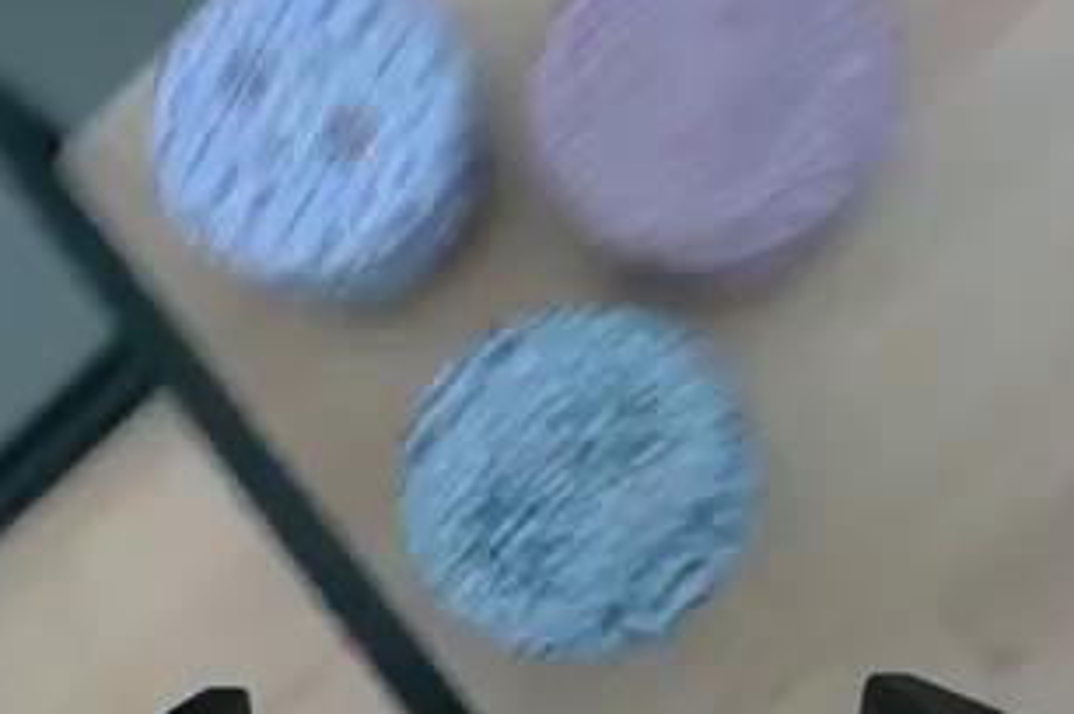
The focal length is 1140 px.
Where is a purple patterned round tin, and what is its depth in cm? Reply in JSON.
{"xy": [718, 61], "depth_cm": 19.2}
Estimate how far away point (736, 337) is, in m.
0.230
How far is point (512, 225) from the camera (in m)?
0.241
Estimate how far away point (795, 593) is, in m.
0.226
